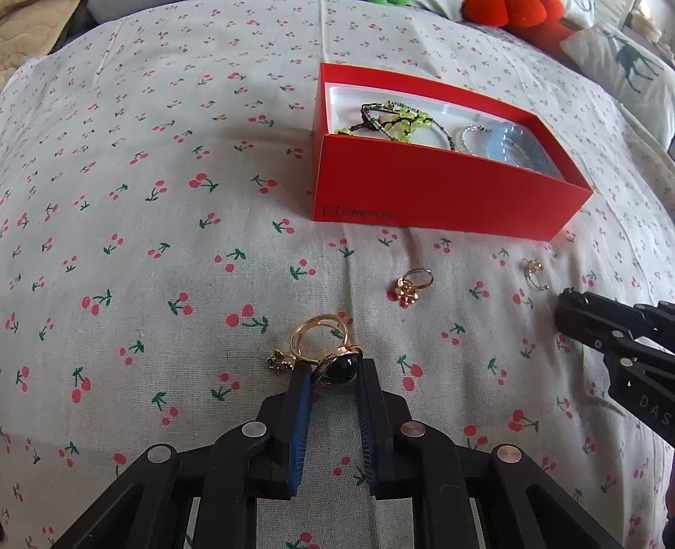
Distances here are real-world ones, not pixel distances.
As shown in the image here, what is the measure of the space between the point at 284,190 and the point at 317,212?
0.027m

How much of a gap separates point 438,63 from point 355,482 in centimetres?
41.4

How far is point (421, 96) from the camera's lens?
185 millimetres

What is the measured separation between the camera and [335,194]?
0.153 metres

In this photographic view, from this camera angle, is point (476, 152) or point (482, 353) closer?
point (482, 353)

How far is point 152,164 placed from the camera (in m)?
0.166

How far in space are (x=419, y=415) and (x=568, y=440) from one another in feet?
0.299

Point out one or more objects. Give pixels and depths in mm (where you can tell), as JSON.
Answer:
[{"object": "small gold stud", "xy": [280, 360], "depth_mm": 128}, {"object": "gold flower ring", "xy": [411, 287]}, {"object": "green stone", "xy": [340, 369], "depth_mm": 117}, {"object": "red box", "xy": [438, 202], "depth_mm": 160}, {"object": "green bead bracelet", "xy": [392, 120]}]

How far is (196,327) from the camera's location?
0.422 ft

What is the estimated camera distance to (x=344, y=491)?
10.2 centimetres

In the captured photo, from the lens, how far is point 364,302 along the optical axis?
14.8cm

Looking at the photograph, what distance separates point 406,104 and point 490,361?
0.169 m

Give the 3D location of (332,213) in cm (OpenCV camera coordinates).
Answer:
(-0.3, -3.8, 16.4)

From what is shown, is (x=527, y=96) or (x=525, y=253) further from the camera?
(x=527, y=96)

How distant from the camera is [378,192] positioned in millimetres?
153

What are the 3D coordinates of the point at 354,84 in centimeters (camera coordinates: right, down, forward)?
(1.1, -13.4, 17.8)

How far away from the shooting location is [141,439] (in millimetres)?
100
